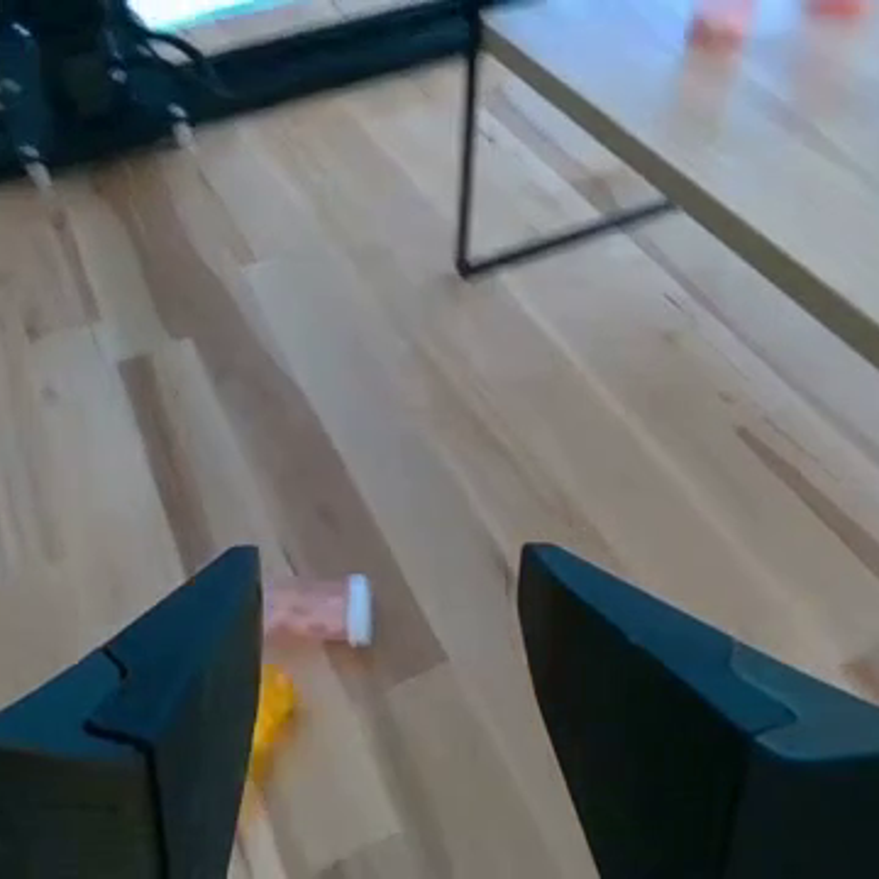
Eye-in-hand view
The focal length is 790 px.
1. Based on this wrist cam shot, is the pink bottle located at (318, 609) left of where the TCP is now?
yes
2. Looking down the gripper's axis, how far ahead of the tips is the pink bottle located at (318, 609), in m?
The pink bottle located at (318, 609): 0.183 meters.
